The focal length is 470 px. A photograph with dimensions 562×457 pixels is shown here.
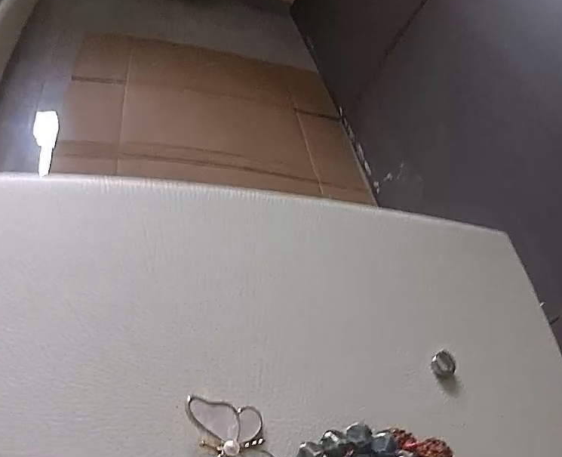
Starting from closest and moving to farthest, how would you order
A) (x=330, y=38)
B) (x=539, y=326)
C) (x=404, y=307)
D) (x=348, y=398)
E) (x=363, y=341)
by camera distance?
(x=348, y=398)
(x=363, y=341)
(x=404, y=307)
(x=539, y=326)
(x=330, y=38)

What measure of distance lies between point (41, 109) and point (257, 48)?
69.7 cm

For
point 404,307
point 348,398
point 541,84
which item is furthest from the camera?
point 541,84

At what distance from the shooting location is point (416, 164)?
948 millimetres

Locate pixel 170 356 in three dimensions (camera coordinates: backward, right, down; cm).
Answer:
(-16.2, -4.1, 4.6)

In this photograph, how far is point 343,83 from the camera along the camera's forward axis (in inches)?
48.97

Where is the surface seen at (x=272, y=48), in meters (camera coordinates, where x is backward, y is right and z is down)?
(-1.385, -0.028, -0.572)

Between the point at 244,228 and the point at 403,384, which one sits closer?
the point at 403,384

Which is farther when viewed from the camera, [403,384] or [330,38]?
[330,38]

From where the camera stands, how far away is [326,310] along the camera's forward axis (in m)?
0.205

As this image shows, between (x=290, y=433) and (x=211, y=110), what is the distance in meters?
0.972

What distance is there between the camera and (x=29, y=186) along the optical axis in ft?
0.610

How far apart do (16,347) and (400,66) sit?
1.046 m

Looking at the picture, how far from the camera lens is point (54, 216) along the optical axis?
18.2 cm

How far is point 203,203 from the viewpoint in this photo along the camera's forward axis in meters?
0.218

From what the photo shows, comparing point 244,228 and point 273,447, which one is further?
point 244,228

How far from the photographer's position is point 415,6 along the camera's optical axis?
38.91 inches

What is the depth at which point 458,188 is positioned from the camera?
32.68 inches

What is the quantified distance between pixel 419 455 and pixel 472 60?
33.45 inches

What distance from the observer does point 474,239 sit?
0.955 ft

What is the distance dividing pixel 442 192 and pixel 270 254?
72.9 centimetres

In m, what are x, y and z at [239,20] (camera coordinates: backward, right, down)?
(-1.440, -0.137, -0.704)

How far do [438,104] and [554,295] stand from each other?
46.2 centimetres
